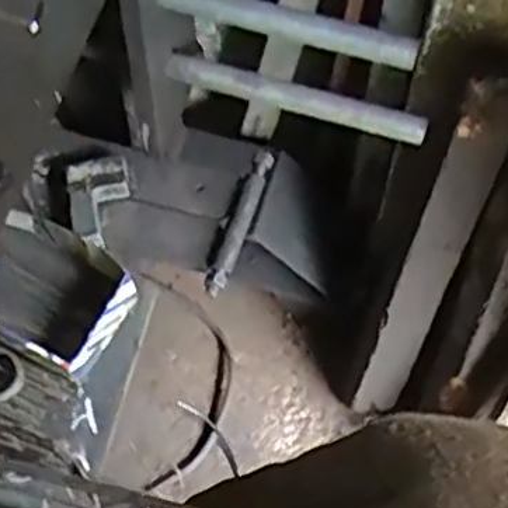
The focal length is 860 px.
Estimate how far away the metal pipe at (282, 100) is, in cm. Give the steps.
Edge pixels: (167, 63), (425, 133)
Real span ≈ 26.0 cm
Span in pixels = sqrt((425 - 167)^2 + (133 - 63)^2) = 267 px
Depth = focal length * real span / span in pixels = 860 * 26.0 / 267 = 83.7 cm
